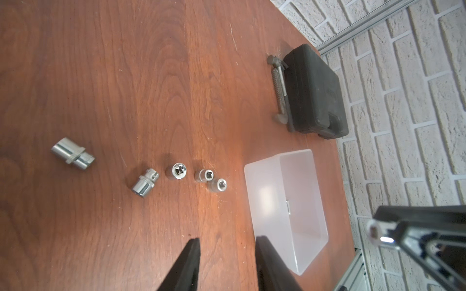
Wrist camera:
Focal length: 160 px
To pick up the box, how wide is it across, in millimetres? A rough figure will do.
Close to 123 mm.
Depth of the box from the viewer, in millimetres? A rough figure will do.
I'd estimate 229 mm.
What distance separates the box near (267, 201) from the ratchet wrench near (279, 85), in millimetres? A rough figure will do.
It comes to 264 mm.
